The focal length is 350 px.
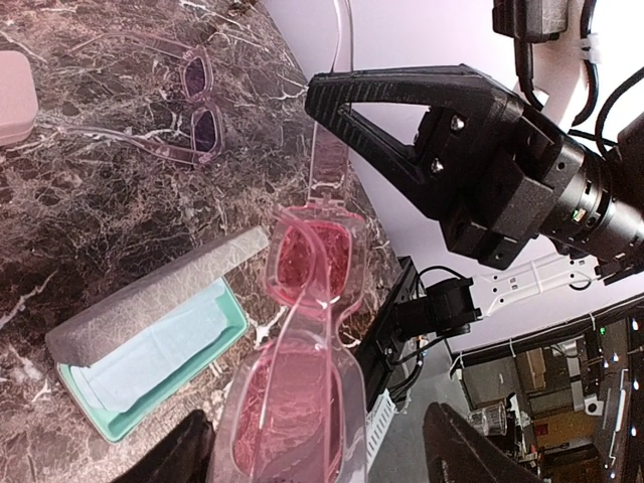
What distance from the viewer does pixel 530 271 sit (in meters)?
0.42

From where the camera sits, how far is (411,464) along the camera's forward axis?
1.498ft

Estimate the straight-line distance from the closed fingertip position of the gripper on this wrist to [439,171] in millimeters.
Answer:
109

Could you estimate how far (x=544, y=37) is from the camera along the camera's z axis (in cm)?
9.8

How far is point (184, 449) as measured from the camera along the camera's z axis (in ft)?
0.22

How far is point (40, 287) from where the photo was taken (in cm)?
17.5

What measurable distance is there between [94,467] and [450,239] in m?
0.25

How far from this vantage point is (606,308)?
1.853 ft

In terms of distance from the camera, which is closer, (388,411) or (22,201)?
(22,201)

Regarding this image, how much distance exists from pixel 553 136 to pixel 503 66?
58.9cm

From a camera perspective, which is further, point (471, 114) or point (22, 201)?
point (22, 201)

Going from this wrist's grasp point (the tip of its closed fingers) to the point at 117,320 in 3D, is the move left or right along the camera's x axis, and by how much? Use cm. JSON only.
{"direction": "left", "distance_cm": 9.3}

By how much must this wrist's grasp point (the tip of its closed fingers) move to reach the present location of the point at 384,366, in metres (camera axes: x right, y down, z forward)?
(0.105, 0.131, 0.396)

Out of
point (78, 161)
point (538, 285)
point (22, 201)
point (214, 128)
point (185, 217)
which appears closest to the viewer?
point (22, 201)

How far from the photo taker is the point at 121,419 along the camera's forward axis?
185mm

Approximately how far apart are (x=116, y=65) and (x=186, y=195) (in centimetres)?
15.6

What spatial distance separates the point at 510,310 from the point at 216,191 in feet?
2.22

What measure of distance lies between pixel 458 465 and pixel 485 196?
10.3 cm

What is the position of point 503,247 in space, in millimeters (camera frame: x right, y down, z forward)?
(77, 2, 125)

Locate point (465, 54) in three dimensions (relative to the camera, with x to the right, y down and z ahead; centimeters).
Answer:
(29.6, -36.6, 56.0)

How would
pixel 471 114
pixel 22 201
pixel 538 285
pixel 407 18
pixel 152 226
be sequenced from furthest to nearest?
pixel 407 18
pixel 538 285
pixel 152 226
pixel 22 201
pixel 471 114

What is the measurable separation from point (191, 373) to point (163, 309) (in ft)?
0.30

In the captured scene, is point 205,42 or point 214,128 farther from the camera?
point 205,42

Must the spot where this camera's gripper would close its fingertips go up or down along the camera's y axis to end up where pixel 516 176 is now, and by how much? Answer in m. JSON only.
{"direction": "up", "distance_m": 0.078}

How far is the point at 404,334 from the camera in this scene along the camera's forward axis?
0.54m

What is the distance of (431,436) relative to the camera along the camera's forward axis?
0.08 meters

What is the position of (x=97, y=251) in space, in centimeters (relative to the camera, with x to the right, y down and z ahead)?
(-15.8, 0.6, 21.8)
